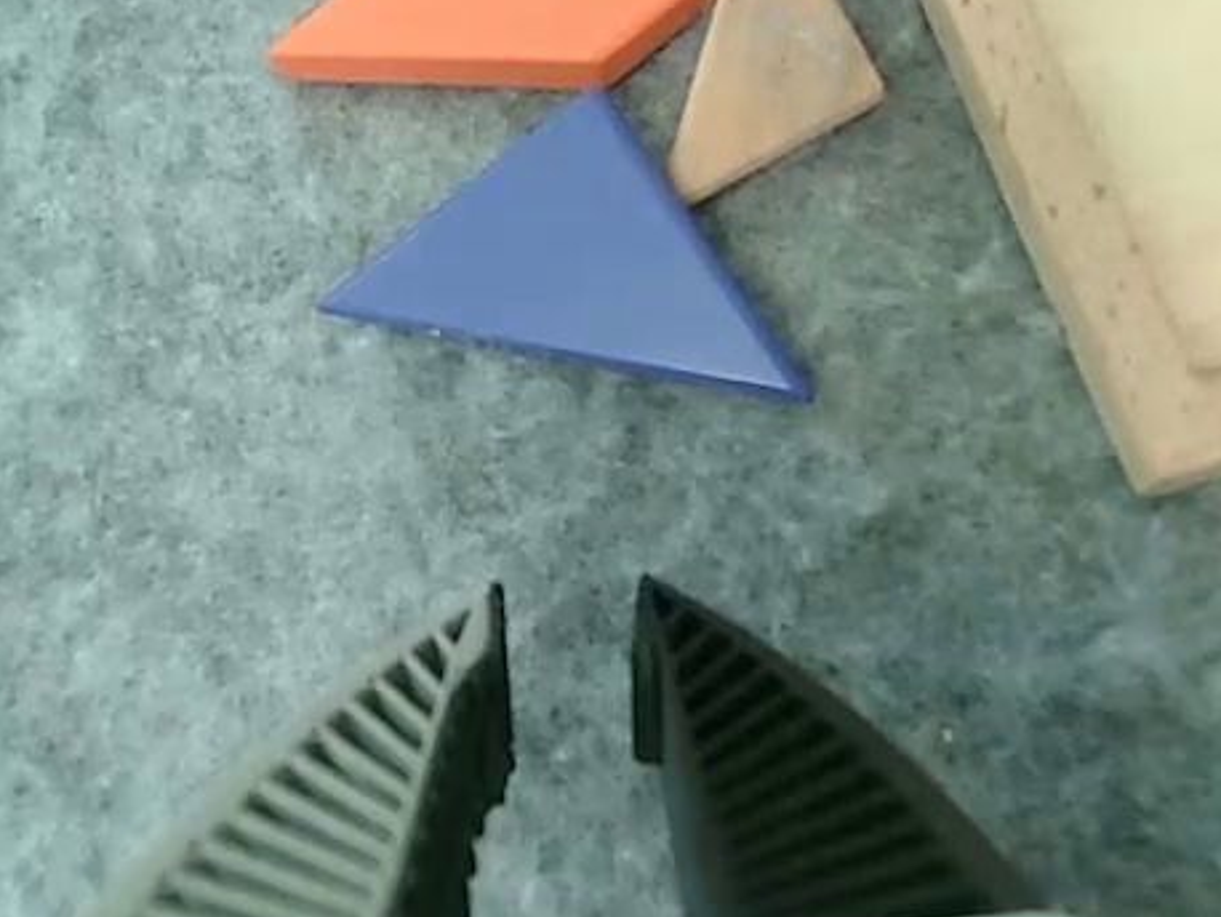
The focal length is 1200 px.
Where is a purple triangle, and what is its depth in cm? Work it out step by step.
Location: (566, 262)
Opposite edges: (564, 358), (610, 100)
Apparent size = sqrt((610 - 564)**2 + (358 - 100)**2) = 262 px
Actual size ~ 3.3 cm
Depth = focal length * actual size / apparent size = 1200 * 3.3 / 262 = 15.1 cm
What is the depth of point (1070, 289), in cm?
14.9
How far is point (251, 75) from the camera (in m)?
0.182
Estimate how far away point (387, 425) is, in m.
0.165
